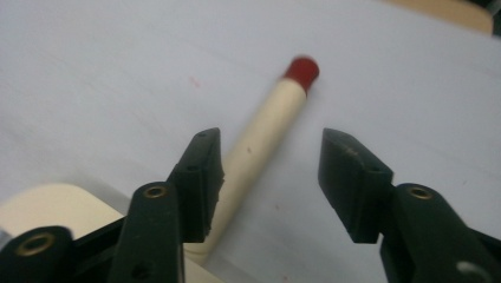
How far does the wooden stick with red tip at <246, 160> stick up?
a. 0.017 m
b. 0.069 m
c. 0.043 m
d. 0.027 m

a

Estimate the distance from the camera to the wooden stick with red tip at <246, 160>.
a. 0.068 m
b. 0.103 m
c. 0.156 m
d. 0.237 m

c

